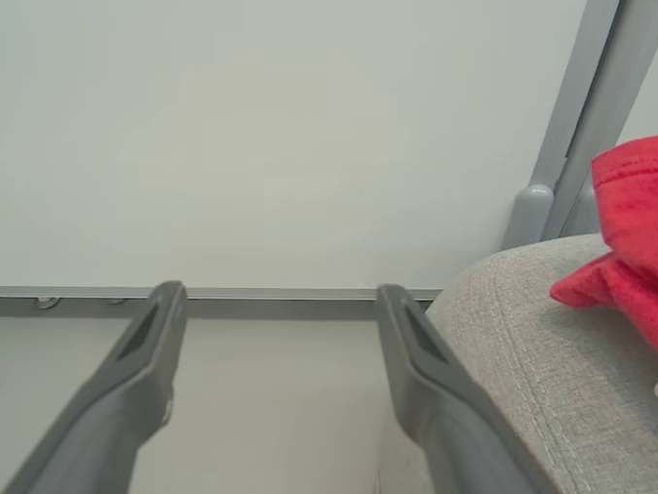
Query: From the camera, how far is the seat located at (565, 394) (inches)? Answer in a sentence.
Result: Relative to the camera, the seat located at (565, 394) sits at a depth of 9 inches.
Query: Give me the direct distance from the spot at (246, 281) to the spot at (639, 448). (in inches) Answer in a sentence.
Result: The distance separating the spot at (246, 281) and the spot at (639, 448) is roughly 19 inches.
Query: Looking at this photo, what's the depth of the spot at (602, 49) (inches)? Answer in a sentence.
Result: Measured from the camera, the spot at (602, 49) is 20 inches away.
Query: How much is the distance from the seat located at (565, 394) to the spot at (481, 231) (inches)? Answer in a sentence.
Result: As the crow flies, the seat located at (565, 394) to the spot at (481, 231) is 16 inches.
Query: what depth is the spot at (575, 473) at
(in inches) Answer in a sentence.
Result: The range from the camera to the spot at (575, 473) is 8 inches.
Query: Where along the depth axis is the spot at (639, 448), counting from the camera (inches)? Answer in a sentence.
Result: Seen from the camera, the spot at (639, 448) lies at a depth of 8 inches.
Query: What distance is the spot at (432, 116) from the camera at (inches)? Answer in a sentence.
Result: The distance between the lens and the spot at (432, 116) is 20 inches.
